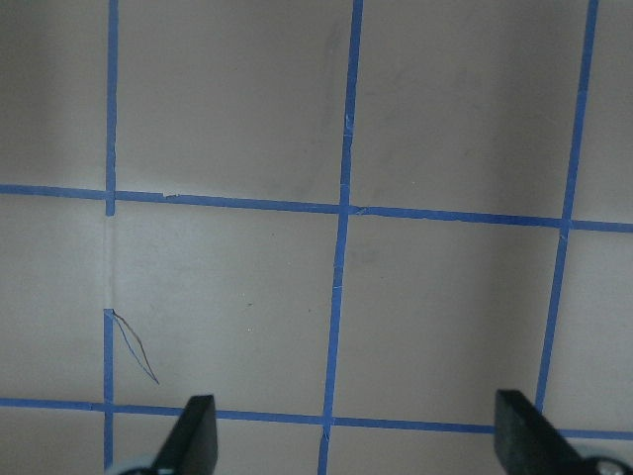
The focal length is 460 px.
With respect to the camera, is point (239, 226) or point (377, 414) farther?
point (377, 414)

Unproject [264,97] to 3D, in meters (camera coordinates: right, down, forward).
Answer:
(-0.055, -0.144, 0.472)

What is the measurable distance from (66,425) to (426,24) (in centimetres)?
58.7

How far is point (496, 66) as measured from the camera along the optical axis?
1.540 feet

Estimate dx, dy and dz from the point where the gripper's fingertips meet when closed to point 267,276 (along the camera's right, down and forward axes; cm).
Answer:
(-6.7, -1.5, 33.9)

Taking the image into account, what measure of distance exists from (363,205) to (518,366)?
0.254 metres

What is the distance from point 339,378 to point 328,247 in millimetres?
149

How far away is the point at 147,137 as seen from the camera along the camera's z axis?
1.563 feet

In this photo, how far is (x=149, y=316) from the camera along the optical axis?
50.5cm

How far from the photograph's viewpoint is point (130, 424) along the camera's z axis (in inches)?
20.57

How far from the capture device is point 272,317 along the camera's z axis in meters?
0.506

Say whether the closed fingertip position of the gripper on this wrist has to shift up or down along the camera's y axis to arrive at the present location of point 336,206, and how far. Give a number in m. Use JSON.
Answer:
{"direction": "up", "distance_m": 0.091}

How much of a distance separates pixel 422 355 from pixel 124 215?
1.178 ft

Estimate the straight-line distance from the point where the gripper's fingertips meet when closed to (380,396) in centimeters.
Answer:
38.5

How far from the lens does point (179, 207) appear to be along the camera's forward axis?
488 mm

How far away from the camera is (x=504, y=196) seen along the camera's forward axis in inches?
19.24

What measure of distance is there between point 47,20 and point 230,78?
191mm

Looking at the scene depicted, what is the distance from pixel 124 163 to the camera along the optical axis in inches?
18.91

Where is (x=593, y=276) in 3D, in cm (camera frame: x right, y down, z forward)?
(30.1, 4.3, 50.2)

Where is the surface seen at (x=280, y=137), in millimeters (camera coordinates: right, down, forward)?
(-40, -104, 478)

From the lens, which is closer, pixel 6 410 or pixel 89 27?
pixel 89 27

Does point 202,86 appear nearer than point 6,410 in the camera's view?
Yes

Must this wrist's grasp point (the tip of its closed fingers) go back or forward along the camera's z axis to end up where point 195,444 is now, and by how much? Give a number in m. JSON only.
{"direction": "back", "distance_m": 0.039}

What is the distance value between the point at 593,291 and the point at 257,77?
42.9 cm

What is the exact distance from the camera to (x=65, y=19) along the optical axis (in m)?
0.459
